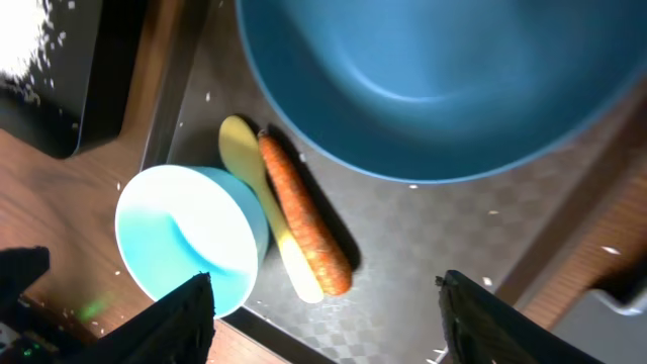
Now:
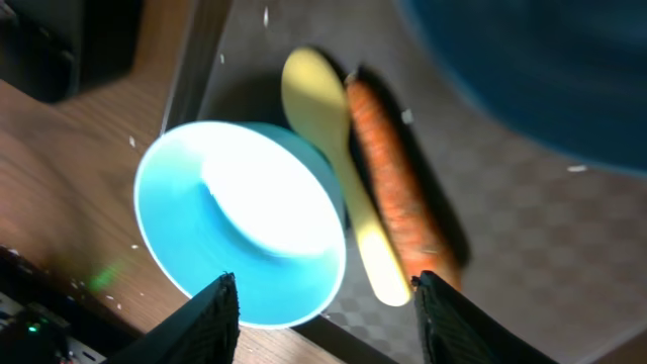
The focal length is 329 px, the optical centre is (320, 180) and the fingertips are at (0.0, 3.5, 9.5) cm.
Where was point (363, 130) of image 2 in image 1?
[270, 167]
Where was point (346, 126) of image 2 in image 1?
[262, 166]
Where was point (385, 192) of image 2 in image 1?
[287, 209]
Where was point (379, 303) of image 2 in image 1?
[303, 303]
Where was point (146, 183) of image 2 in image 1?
[123, 212]
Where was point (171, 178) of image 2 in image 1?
[142, 209]
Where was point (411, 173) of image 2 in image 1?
[306, 194]
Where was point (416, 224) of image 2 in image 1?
[309, 231]
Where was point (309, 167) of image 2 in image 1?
[233, 193]
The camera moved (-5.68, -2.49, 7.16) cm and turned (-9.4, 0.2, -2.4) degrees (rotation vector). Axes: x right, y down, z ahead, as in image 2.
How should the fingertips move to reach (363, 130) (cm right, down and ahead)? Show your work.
Same point in image 1: (270, 167)
Lens distortion: small
With the camera's turn undone = (270, 167) rotated by (9.4, -0.2, 2.4) degrees = (270, 110)
Disparity in x = 270 - 363 = -93 px
Pixels from centre = 270 - 320 = -50 px
Depth = (focal length * move right - pixels from centre * move ahead) / disparity = (329 * (-5.68) - (-50) * 7.16) / (-93) = (-1868.72 - (-358)) / (-93) = -1510.72 / (-93) = 16.2 cm
Right of the camera = (x - centre x) * depth / focal length = (363 - 320) * 16.2 / 329 = 2.1 cm
Down from the camera = (y - centre y) * depth / focal length = (130 - 180) * 16.2 / 329 = -2.5 cm
Offset = (right, down, depth) - fingertips = (2.1, -2.5, 16.2) - (0.0, 3.5, 9.5) = (2.1, -6.0, 6.7) cm
Between the fingers? no
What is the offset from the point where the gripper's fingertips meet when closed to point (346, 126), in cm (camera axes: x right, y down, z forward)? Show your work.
Same point in image 1: (262, 166)
Lens distortion: small
With the camera's turn undone = (262, 166) rotated by (9.4, -0.2, 2.4) degrees = (261, 109)
Disparity in x = 261 - 346 = -85 px
Pixels from centre = 261 - 320 = -59 px
Depth = (focal length * move right - pixels from centre * move ahead) / disparity = (329 * (-5.68) - (-59) * 7.16) / (-85) = (-1868.72 - (-422.44)) / (-85) = -1446.28 / (-85) = 17.0 cm
Right of the camera = (x - centre x) * depth / focal length = (346 - 320) * 17.0 / 329 = 1.3 cm
Down from the camera = (y - centre y) * depth / focal length = (126 - 180) * 17.0 / 329 = -2.8 cm
Offset = (right, down, depth) - fingertips = (1.3, -2.8, 17.0) - (0.0, 3.5, 9.5) = (1.3, -6.3, 7.5) cm
Between the fingers? no
